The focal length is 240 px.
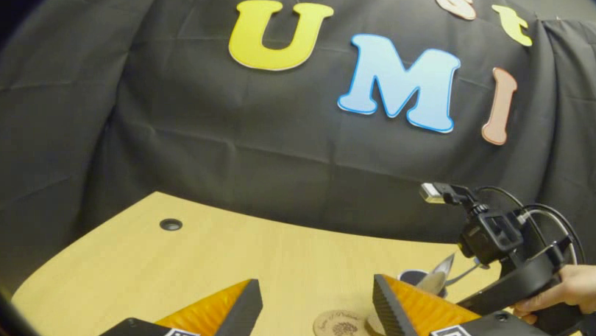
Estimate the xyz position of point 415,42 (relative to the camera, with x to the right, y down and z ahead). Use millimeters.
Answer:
(448, -573, 723)

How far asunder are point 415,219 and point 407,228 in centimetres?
5.1

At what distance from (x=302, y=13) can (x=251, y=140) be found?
58.9cm

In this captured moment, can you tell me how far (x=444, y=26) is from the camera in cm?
69.0

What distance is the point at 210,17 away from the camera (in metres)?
0.711

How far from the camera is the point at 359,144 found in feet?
2.621

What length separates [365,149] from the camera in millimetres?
798

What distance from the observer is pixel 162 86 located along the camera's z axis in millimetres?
764

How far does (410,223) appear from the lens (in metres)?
0.818

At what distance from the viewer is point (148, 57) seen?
2.410 feet

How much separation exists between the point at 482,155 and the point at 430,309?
939mm

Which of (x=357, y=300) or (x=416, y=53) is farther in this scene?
(x=416, y=53)

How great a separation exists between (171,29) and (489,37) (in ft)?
4.498

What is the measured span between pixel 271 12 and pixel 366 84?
1.614 feet

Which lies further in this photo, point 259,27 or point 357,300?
point 259,27

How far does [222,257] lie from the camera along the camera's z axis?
0.468m

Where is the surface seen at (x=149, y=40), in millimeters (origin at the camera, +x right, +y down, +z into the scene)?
(-651, -623, 717)

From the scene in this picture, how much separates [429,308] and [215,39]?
98.8cm

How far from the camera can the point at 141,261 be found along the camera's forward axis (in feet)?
1.191

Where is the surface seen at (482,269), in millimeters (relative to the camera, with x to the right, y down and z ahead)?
(585, 368, 516)
